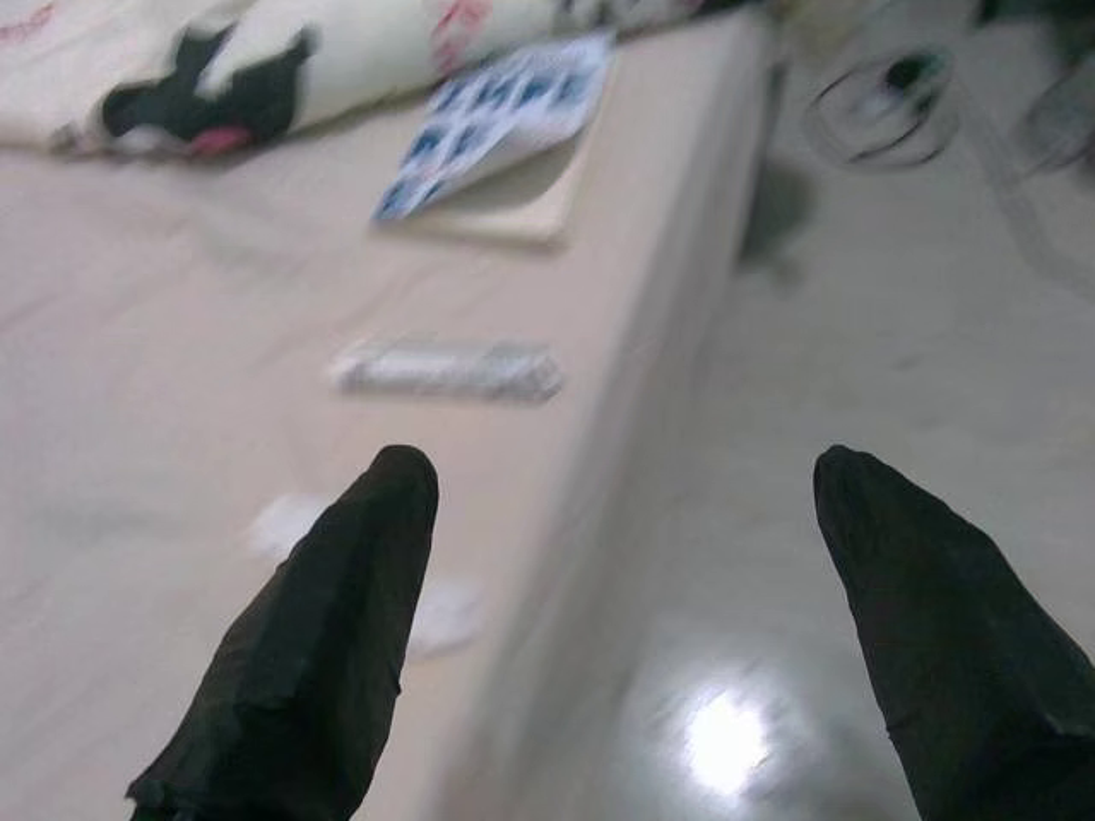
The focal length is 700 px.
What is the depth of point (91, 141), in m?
0.62
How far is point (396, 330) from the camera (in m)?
0.51
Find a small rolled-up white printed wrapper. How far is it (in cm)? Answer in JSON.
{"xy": [497, 372], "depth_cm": 48.8}
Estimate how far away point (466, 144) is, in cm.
57.1
